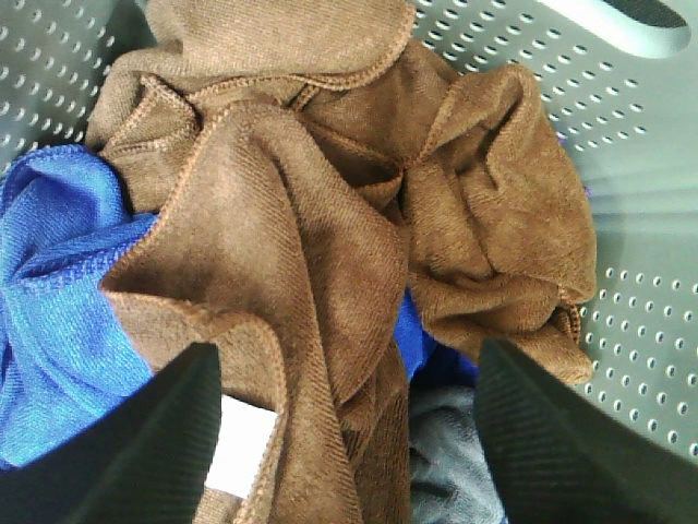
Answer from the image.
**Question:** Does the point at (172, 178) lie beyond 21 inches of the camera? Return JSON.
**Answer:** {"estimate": false}

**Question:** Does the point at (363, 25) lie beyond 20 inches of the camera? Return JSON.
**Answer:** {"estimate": false}

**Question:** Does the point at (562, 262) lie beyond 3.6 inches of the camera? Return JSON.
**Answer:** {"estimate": true}

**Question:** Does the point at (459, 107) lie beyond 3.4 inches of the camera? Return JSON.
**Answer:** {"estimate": true}

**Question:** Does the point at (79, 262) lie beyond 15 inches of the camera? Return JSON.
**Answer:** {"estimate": false}

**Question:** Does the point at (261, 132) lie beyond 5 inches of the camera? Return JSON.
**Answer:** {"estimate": true}

